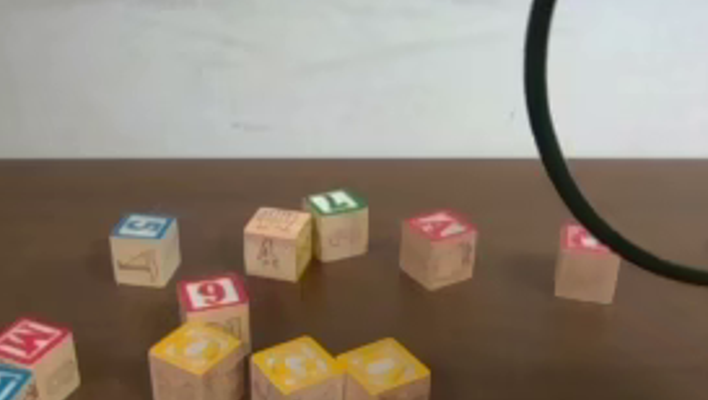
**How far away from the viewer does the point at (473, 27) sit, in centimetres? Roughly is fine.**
About 60 centimetres.

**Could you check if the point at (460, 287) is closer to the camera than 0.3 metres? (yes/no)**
No.

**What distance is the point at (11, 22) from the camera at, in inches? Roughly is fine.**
23 inches from the camera.

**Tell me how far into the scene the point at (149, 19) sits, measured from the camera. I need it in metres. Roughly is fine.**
0.58 metres.

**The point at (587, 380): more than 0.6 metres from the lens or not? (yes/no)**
No.

